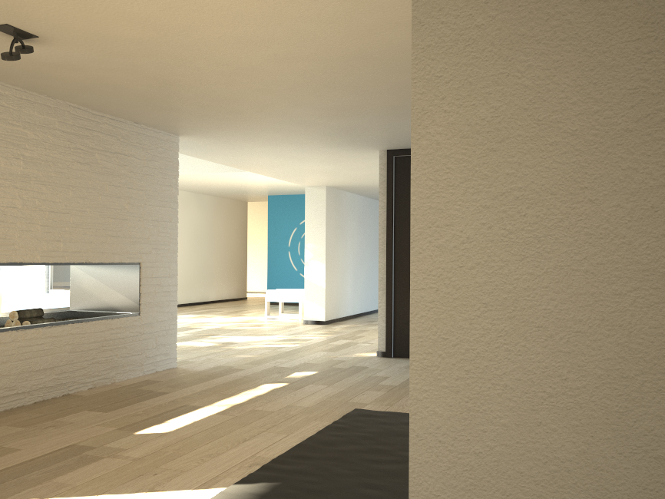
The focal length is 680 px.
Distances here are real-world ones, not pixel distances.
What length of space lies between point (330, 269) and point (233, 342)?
8.45 ft

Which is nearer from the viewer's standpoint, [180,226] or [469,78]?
[469,78]

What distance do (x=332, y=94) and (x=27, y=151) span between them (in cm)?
193

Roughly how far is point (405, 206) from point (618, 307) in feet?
17.1

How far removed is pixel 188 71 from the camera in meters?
3.77

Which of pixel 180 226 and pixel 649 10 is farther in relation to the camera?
pixel 180 226

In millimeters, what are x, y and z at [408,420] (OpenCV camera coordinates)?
(426, 963, 3842)

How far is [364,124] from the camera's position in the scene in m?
5.23

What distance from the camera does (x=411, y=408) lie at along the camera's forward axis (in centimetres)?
132

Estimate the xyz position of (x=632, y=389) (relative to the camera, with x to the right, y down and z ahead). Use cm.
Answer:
(52, 24, 118)

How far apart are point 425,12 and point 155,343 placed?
4.59 m

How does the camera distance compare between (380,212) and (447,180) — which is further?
(380,212)

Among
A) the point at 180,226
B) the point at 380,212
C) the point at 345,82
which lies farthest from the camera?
the point at 180,226

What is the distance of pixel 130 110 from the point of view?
475 centimetres

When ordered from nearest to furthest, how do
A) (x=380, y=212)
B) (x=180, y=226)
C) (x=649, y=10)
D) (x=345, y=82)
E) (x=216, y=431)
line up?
(x=649, y=10)
(x=216, y=431)
(x=345, y=82)
(x=380, y=212)
(x=180, y=226)

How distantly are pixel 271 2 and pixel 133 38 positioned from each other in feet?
2.72

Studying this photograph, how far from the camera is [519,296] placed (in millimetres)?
1249

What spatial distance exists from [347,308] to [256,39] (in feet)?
24.5

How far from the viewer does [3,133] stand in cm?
403

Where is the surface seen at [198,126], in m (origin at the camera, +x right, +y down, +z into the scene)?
(-1.05, -0.96, 5.32)

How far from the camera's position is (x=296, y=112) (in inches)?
189

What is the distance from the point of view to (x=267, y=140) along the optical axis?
5.96 meters

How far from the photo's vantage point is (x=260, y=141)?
6.00m
